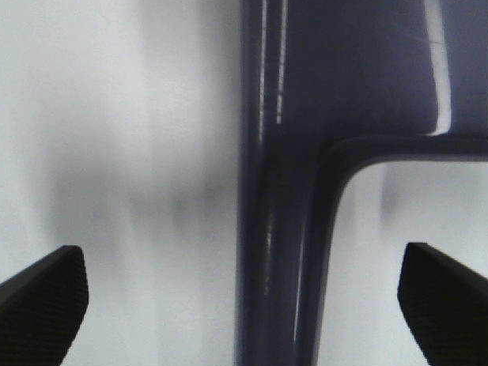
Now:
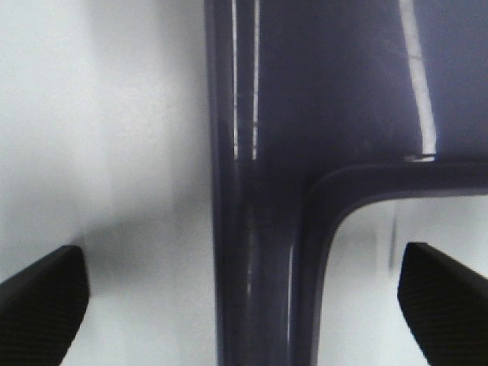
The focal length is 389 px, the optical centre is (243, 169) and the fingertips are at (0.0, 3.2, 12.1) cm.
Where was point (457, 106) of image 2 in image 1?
[460, 84]
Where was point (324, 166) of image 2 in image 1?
[338, 135]
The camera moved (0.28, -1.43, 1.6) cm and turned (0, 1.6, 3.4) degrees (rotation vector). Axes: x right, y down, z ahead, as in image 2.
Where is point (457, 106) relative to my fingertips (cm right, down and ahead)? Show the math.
In image 1: (460, 84)
Lens distortion: small
With the camera's turn undone = (460, 84) rotated by (0, -1.6, -3.4) degrees = (441, 73)
Shift in y = 73 - 106 = -33 px
Pixels from centre = 73 - 169 = -96 px
Depth = (focal length × move down - pixels from centre × move ahead) / shift = (389 × (-1.43) - (-96) × 1.6) / (-33) = (-556.27 - (-153.6)) / (-33) = -402.67 / (-33) = 12.2 cm
Right of the camera = (x - centre x) × depth / focal length = (457 - 243) × 12.2 / 389 = 6.7 cm
Down from the camera = (y - centre y) × depth / focal length = (106 - 169) × 12.2 / 389 = -2.0 cm
From the fingertips = (right, down, depth) - fingertips = (6.7, -2.0, 12.2) - (0.0, 3.2, 12.1) = (6.7, -5.2, 0.1) cm
Between the fingers? no
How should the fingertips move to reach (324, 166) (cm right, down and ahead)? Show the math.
In image 1: (338, 135)
Lens distortion: small
With the camera's turn undone = (338, 135) rotated by (0, -1.6, -3.4) degrees = (324, 130)
Shift in y = 130 - 166 = -36 px
Pixels from centre = 130 - 169 = -39 px
Depth = (focal length × move down - pixels from centre × move ahead) / shift = (389 × (-1.43) - (-39) × 1.6) / (-36) = (-556.27 - (-62.4)) / (-36) = -493.87 / (-36) = 13.7 cm
Right of the camera = (x - centre x) × depth / focal length = (324 - 243) × 13.7 / 389 = 2.9 cm
Down from the camera = (y - centre y) × depth / focal length = (166 - 169) × 13.7 / 389 = -0.1 cm
From the fingertips = (right, down, depth) - fingertips = (2.9, -0.1, 13.7) - (0.0, 3.2, 12.1) = (2.9, -3.3, 1.6) cm
Between the fingers? no
